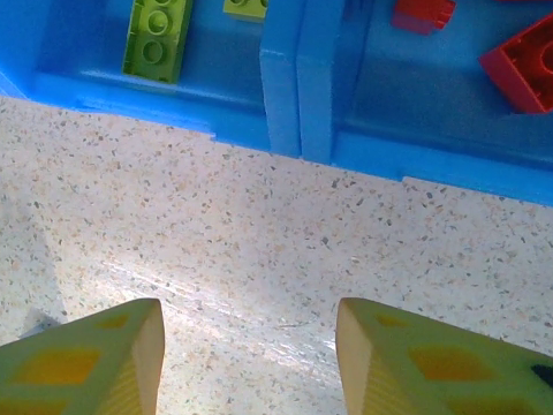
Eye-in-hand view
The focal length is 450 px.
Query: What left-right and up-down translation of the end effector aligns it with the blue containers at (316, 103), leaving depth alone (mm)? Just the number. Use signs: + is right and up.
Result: (22, 21)
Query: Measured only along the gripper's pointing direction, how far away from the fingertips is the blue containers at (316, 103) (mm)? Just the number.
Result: 72
